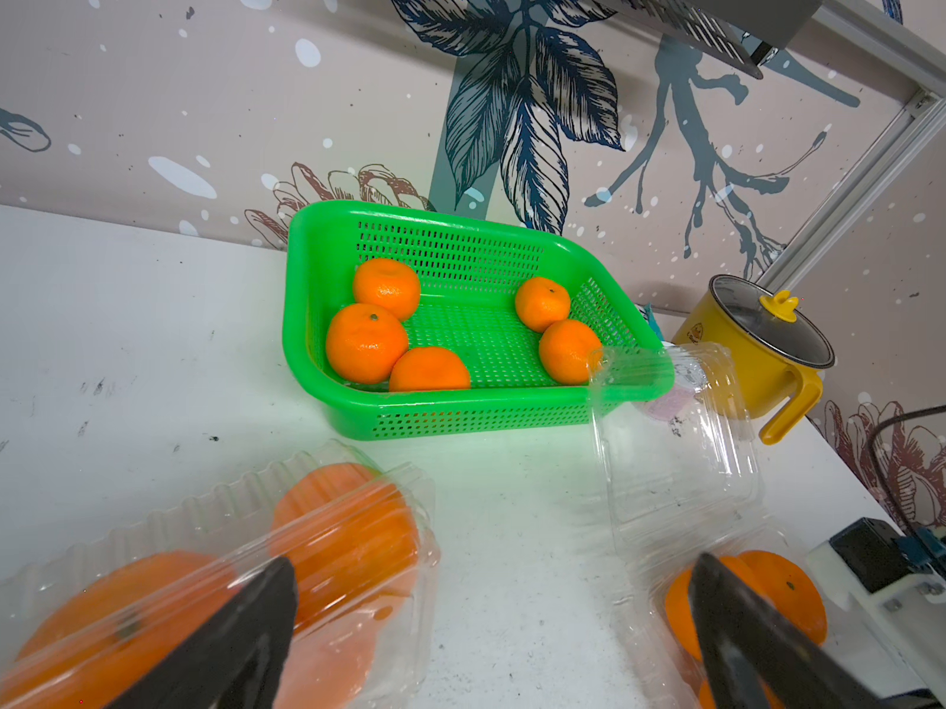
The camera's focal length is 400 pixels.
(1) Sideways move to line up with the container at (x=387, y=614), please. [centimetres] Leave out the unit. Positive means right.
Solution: -4.4
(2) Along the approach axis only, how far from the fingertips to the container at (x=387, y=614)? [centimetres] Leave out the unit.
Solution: 4.3
